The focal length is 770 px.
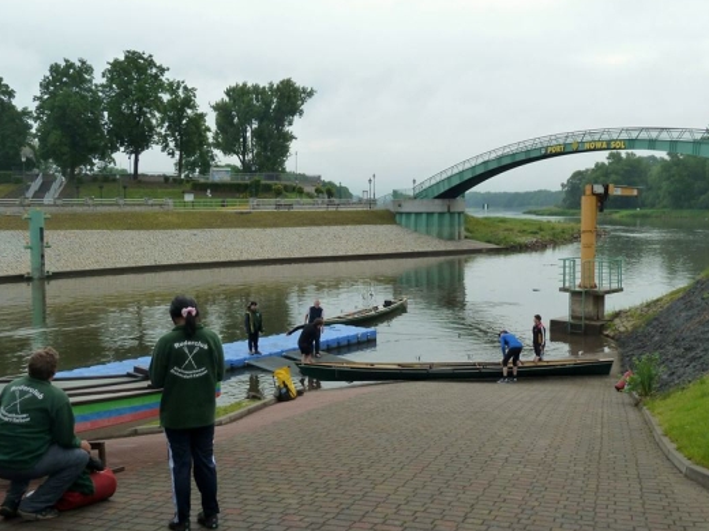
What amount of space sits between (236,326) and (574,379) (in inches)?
574

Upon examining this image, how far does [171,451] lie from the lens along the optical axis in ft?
21.1

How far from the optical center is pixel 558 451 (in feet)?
32.8

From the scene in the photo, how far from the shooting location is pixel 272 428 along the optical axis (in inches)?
451

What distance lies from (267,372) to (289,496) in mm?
14608

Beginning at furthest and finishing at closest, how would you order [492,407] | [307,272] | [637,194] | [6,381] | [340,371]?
[307,272] > [637,194] > [340,371] > [492,407] > [6,381]

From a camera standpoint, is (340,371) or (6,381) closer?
(6,381)

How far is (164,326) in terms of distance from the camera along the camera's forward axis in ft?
99.4

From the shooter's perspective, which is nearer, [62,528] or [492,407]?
[62,528]

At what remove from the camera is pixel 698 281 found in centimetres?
3065

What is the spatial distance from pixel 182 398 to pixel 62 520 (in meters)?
1.54

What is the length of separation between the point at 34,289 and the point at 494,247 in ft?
152

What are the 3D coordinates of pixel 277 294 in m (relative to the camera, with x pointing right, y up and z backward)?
(-4.09, -1.56, -40.72)

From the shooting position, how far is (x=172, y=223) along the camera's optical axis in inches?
2477

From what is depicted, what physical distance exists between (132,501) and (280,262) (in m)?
53.0

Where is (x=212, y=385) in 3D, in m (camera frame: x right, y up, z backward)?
(-1.21, -1.03, -6.52)

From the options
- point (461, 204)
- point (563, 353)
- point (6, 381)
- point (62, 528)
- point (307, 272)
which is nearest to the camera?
point (62, 528)

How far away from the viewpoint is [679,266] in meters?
54.3

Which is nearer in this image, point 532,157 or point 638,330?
point 638,330

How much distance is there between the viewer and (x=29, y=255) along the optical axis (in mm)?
50237

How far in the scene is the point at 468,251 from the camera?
7346cm

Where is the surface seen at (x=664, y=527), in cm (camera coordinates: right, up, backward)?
(277, -235, -679)

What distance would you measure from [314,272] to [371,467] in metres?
44.3
